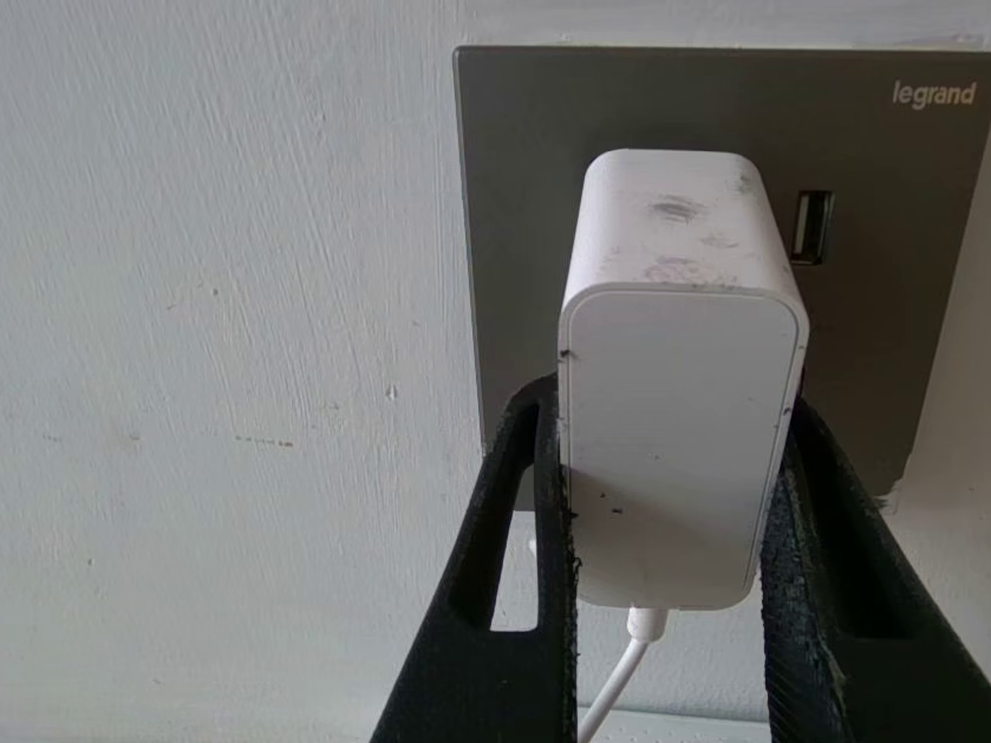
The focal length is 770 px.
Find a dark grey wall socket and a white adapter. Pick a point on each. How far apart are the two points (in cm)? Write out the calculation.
Dark grey wall socket: pixel (855, 125), depth ≈ 12.6 cm
White adapter: pixel (682, 314), depth ≈ 9.4 cm
Offset in the image plane ≈ 4.9 cm
Depth offset = 12.6 − 9.4 = 3.2 cm
Total distance = √(offset in the image plane² + depth offset²) = √(4.9² + 3.2²) = 5.9 cm
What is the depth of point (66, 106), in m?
0.14
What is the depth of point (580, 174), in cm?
13.2
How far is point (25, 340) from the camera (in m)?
0.16
